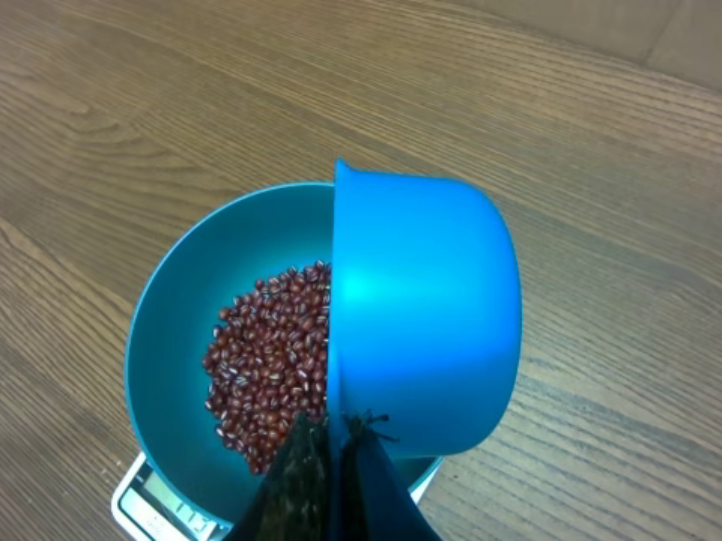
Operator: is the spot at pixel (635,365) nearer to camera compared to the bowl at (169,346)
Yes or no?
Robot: no
